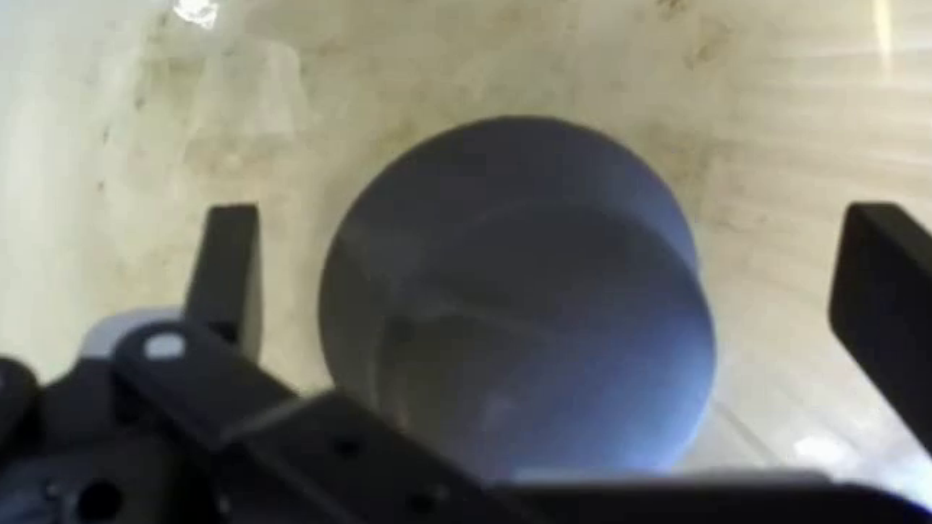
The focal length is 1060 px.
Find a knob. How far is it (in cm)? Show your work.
Location: (507, 272)
Edge pixels: (318, 302), (705, 295)
Apparent size = √((705 - 318)² + (302 - 295)²) = 387 px
Real size ≈ 6.1 cm
Depth = focal length × real size / apparent size = 1060 × 6.1 / 387 = 16.7 cm
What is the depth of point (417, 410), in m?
0.16
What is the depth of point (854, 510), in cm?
9.4
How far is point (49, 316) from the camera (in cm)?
27.1
